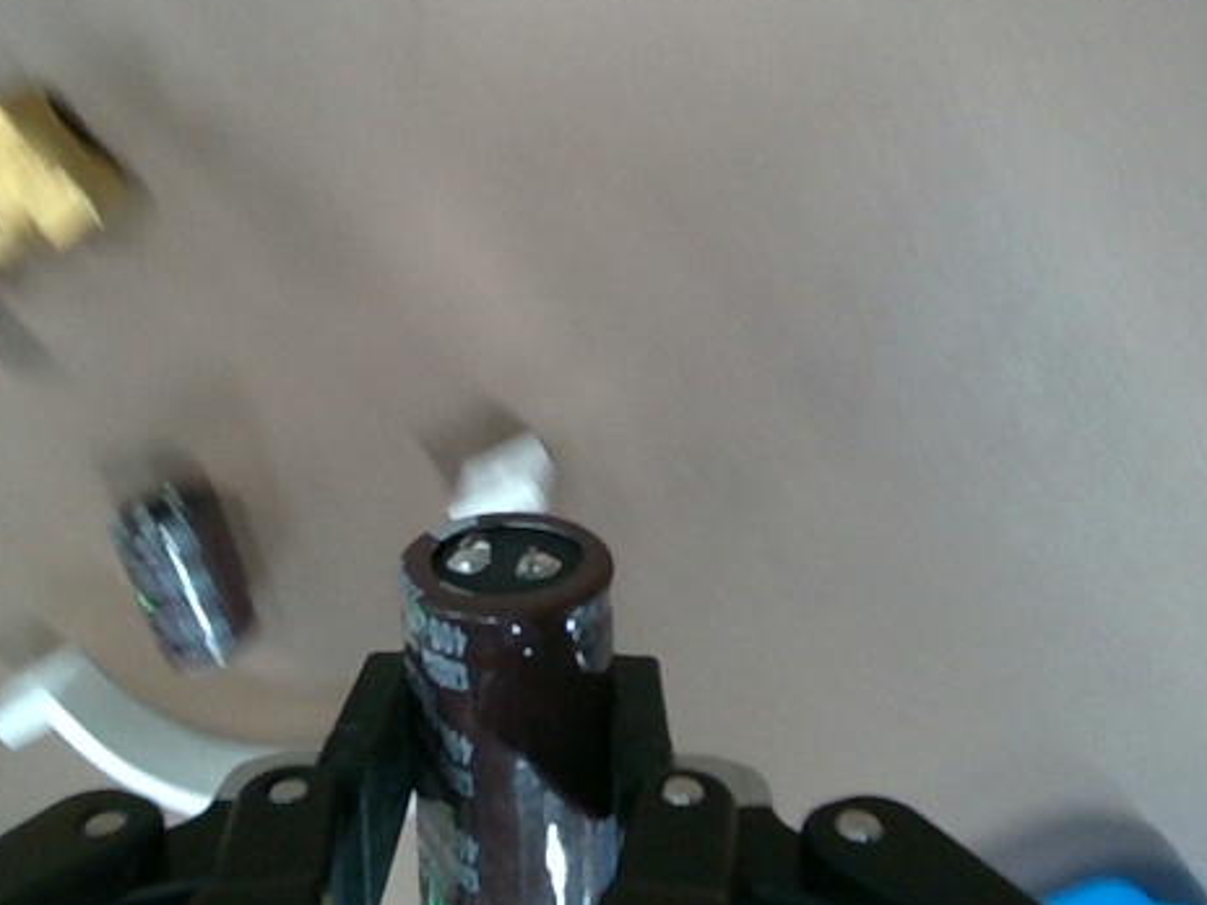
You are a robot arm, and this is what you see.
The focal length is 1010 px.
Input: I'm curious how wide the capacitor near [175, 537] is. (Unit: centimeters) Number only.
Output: 3.1
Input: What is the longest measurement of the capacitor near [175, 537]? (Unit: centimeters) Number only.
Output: 5.6
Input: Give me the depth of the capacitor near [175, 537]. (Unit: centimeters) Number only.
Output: 28.5
